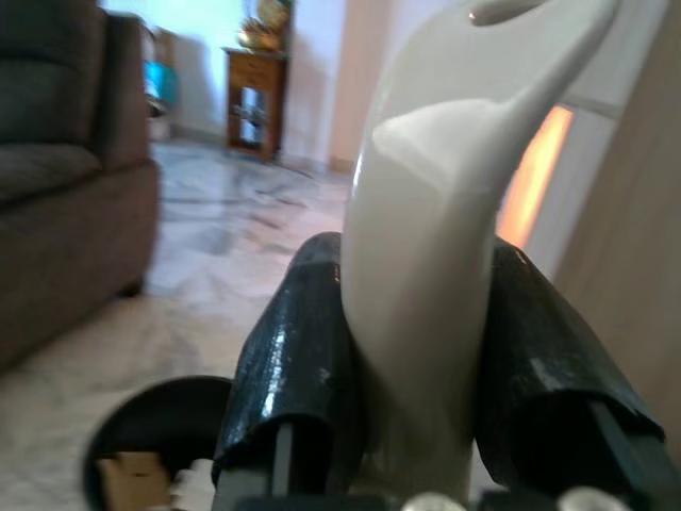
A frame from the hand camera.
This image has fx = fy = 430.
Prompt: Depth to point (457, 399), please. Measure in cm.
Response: roughly 6.3 cm

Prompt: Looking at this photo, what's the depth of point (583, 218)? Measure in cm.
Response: roughly 92.4 cm

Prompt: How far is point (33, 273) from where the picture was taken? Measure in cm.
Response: roughly 93.8 cm

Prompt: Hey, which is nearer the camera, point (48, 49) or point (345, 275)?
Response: point (345, 275)

